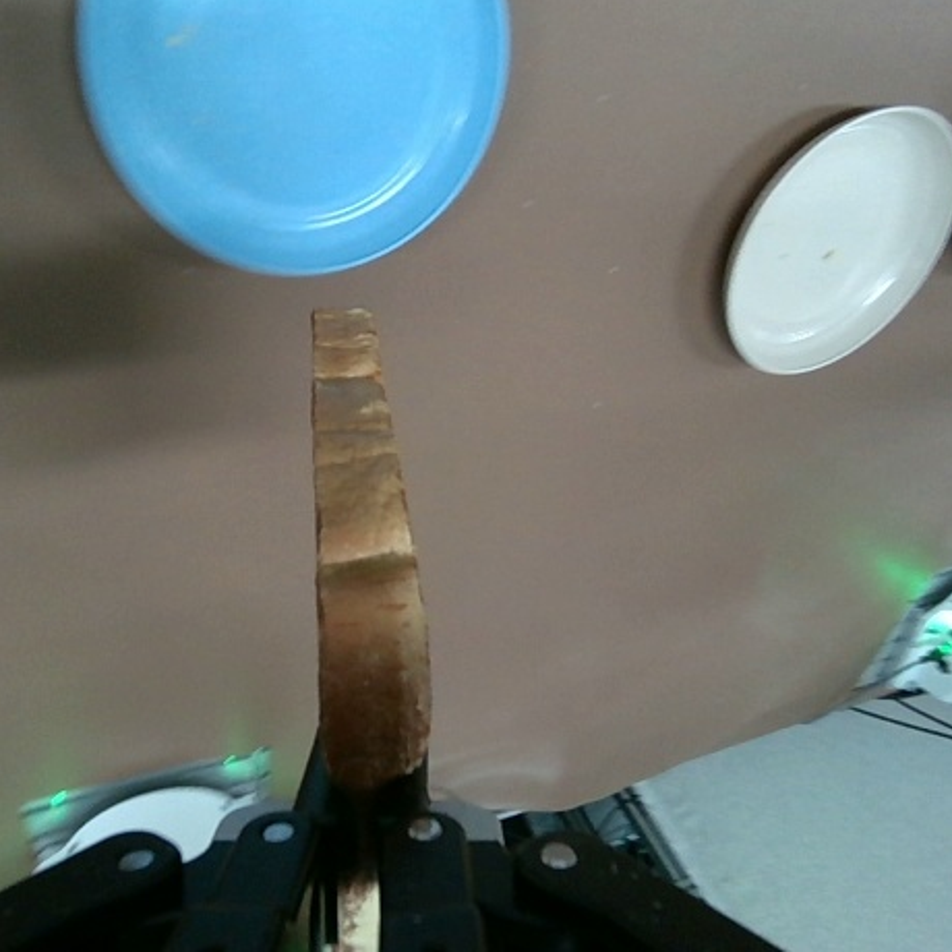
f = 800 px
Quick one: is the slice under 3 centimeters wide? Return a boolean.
true
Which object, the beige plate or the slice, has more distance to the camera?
the beige plate
